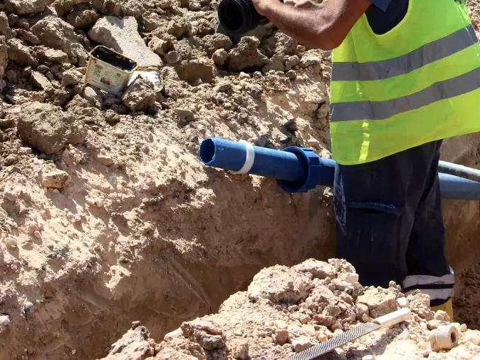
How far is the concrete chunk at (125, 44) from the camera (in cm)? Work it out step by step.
Edges: (94, 25), (162, 65)
Physical size ~ 38.8 cm
Apparent size = sqrt((162 - 94)**2 + (65 - 25)**2) = 79 px
Focal length ~ 910 px
Depth = focal length * physical size / apparent size = 910 * 38.8 / 79 = 446.9 cm
